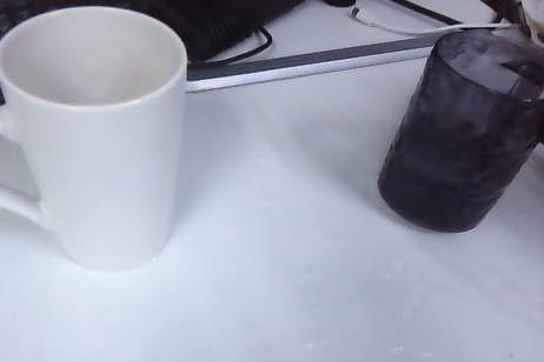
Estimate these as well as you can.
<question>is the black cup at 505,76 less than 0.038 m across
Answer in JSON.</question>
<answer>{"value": false}</answer>
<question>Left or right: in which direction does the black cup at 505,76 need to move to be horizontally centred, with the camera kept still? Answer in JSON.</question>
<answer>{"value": "left"}</answer>
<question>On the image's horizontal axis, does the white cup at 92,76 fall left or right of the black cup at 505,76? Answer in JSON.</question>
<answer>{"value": "left"}</answer>
